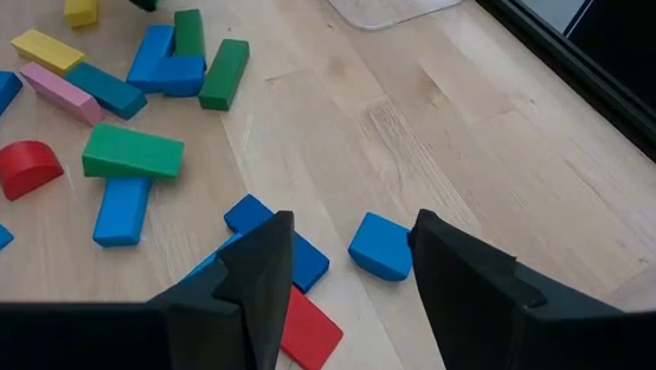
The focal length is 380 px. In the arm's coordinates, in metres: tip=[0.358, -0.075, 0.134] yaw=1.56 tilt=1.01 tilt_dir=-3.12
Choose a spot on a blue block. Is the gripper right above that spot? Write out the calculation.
Blue block: at (380, 247)
Where the gripper would land: (348, 339)
Gap right in the picture: about 0.021 m
Gap up in the picture: about 0.048 m
Picture right, in the arm's axes = (cos(yaw), sin(yaw)) = (cos(1.56), sin(1.56)) = (0.011, 1.000)
Picture up, in the arm's axes = (-sin(yaw), cos(yaw)) = (-1.000, 0.011)
Move = gap right * picture right + gap up * picture up = 0.021 * (0.011, 1.000) + 0.048 * (-1.000, 0.011) = (-0.048, 0.022) m
Goal = tip + move = (0.358, -0.075) + (-0.048, 0.022) = (0.310, -0.053) m
Distance to move = sqrt((-0.048)^2 + 0.022^2) = 0.053 m
Lined up (within 0.02 m)? 0.053 >= 0.02, so no
